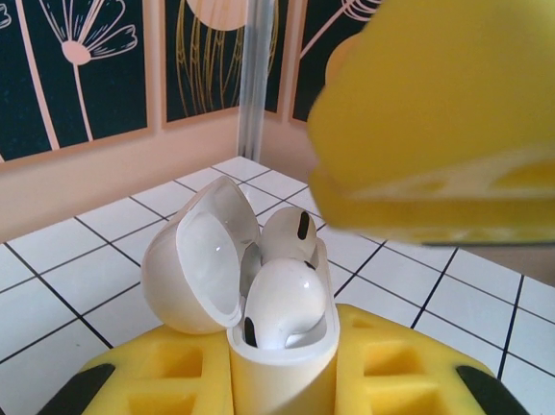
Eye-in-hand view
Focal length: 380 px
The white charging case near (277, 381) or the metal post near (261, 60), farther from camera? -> The metal post
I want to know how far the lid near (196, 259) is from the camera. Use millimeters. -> 67mm
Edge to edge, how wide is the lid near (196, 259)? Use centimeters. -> 2cm
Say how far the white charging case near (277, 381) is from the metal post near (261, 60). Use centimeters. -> 82cm
